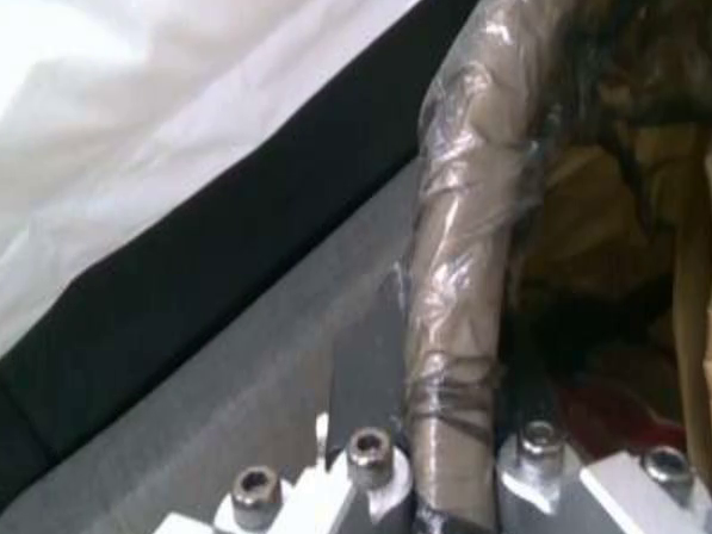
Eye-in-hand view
* **the spot at column 366, row 265 camera depth:** 473 mm
* **estimated 3D distance, the spot at column 28, row 448 to the spot at column 84, row 378:** 46 mm
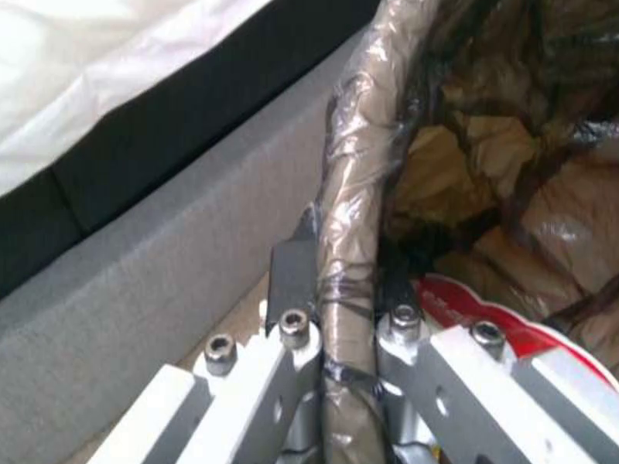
* **the spot at column 264, row 33 camera depth:** 483 mm
* **estimated 3D distance, the spot at column 17, row 4 to the spot at column 237, row 208:** 302 mm
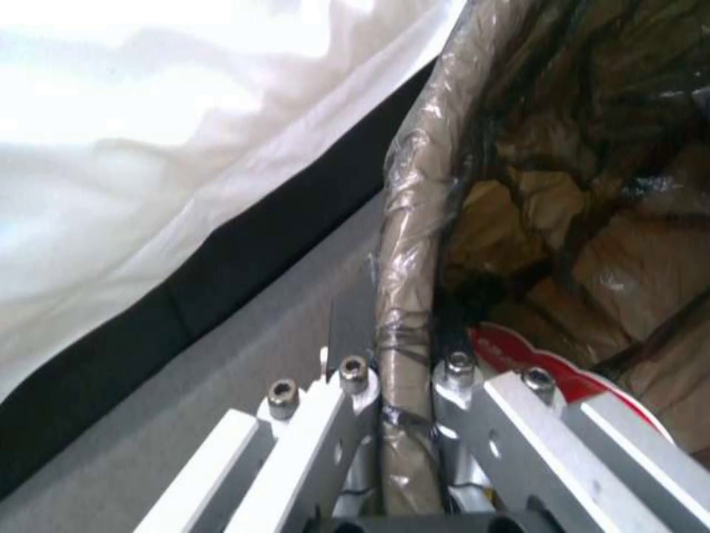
* **the spot at column 311, row 299 camera depth:** 471 mm
* **estimated 3D distance, the spot at column 106, row 424 to the spot at column 46, row 365:** 83 mm
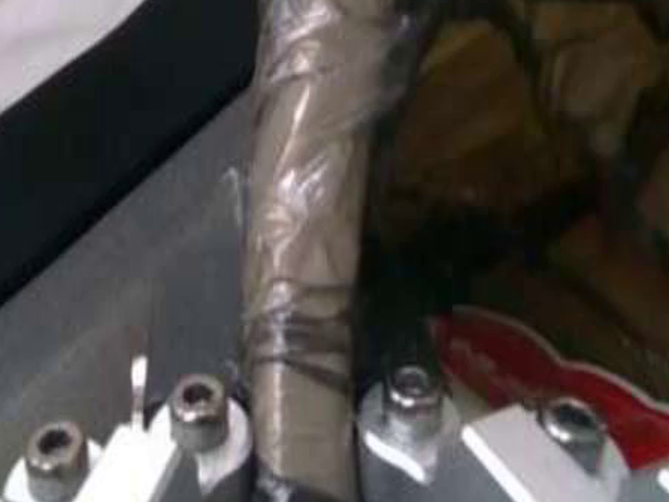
* **the spot at column 24, row 69 camera depth:** 298 mm
* **estimated 3D distance, the spot at column 24, row 69 to the spot at column 124, row 348:** 154 mm
